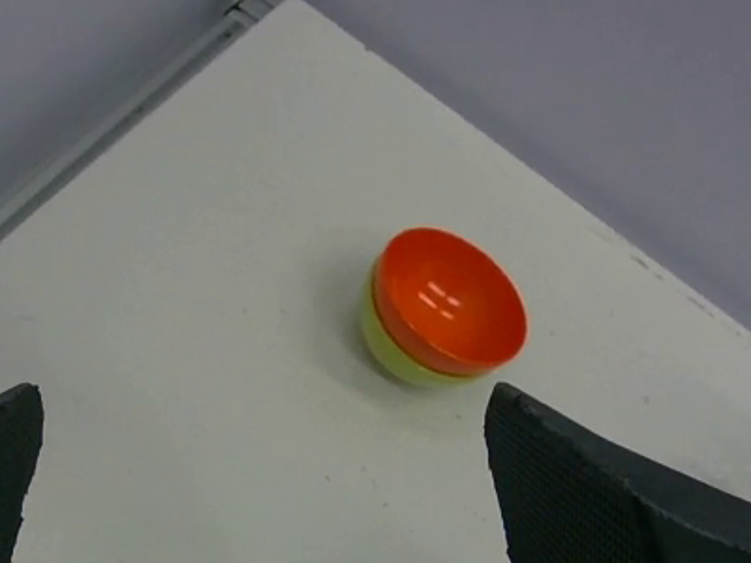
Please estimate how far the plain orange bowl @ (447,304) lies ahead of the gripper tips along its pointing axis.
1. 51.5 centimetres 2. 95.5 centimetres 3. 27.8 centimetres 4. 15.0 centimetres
3. 27.8 centimetres

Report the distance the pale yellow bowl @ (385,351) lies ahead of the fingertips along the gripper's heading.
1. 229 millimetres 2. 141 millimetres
1. 229 millimetres

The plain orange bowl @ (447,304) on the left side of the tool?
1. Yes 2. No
2. No

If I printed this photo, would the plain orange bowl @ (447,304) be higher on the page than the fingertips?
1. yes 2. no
1. yes

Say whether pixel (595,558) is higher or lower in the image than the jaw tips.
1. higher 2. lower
2. lower

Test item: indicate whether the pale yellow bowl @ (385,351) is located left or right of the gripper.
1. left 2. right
2. right

